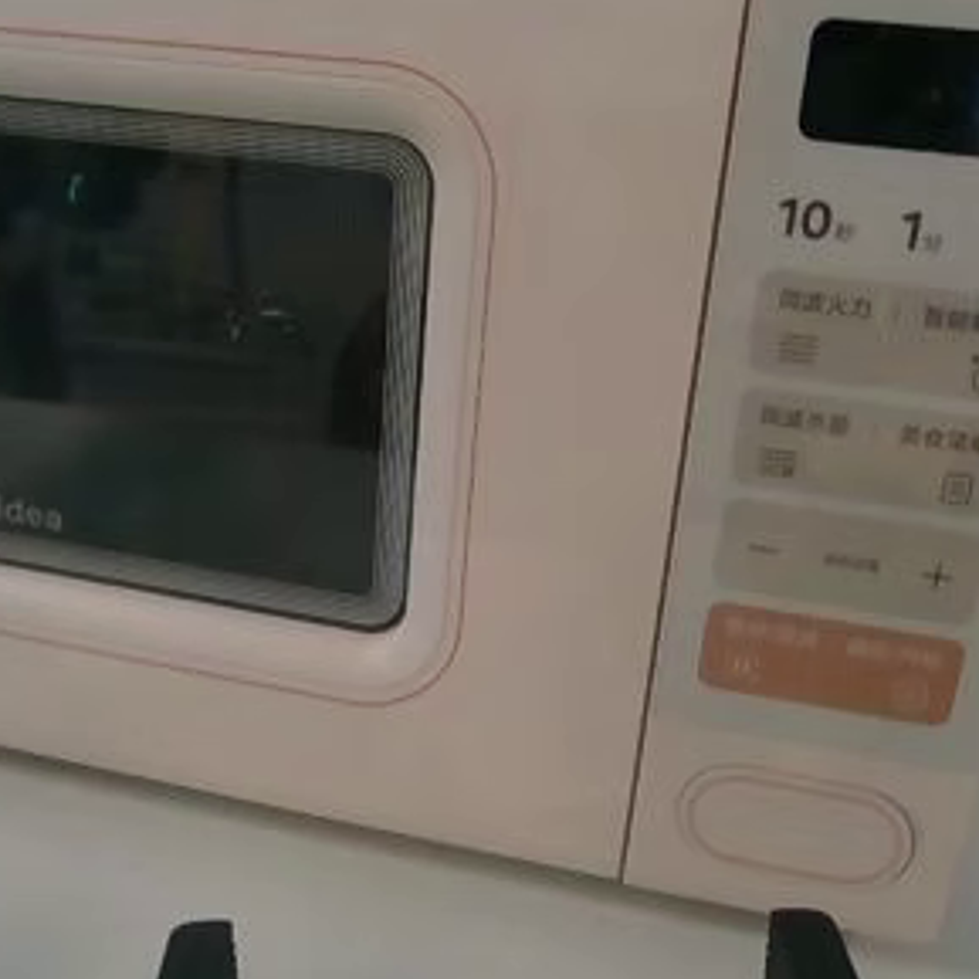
I'm curious how long the button @ (784, 824) is.
=> 5.7 centimetres.
Need depth of the black display @ (933, 89) from the camera.
=> 26.4 centimetres.
Find the distance between the button @ (784, 824) and the camera.
=> 32.9 centimetres.
